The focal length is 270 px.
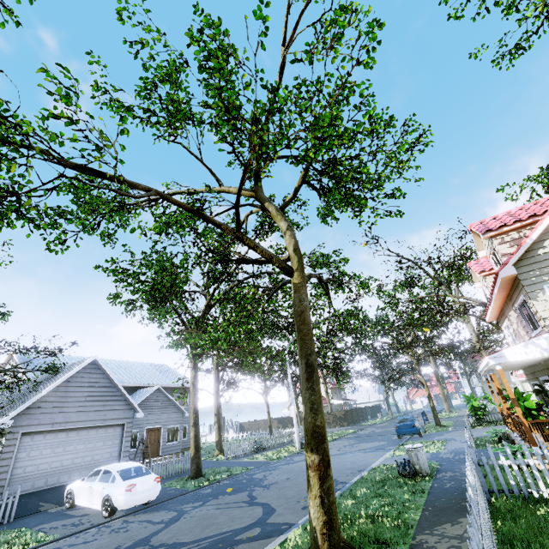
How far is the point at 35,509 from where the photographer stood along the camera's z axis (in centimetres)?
1129

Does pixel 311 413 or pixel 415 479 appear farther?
pixel 415 479

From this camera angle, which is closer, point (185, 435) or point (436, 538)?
point (436, 538)

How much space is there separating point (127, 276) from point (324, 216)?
27.4 feet

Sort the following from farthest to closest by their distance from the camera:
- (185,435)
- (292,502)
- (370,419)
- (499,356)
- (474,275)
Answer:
(370,419)
(185,435)
(474,275)
(499,356)
(292,502)

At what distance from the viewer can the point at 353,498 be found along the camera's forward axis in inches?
336

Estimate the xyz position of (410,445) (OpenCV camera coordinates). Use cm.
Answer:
(514, 647, 1038)

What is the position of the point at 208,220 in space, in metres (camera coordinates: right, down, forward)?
(-1.93, -1.61, 8.09)

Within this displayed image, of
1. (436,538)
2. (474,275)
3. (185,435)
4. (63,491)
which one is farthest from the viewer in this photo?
(185,435)

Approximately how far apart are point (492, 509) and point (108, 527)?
11.0 m

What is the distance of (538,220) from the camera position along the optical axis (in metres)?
11.0

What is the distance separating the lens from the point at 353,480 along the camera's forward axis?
10922 mm

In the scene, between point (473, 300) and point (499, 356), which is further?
point (473, 300)

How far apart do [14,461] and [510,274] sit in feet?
73.1

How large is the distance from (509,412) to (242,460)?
52.3 feet

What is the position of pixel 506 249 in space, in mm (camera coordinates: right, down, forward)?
(9523, -1039, 11266)

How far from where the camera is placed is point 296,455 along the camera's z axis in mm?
19031

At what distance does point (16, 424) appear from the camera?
41.5 feet

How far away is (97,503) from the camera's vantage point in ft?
33.7

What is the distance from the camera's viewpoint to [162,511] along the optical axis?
387 inches

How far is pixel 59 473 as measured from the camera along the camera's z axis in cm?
1344

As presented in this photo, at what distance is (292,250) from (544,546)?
7.56 meters

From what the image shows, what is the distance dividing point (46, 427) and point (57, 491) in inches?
113
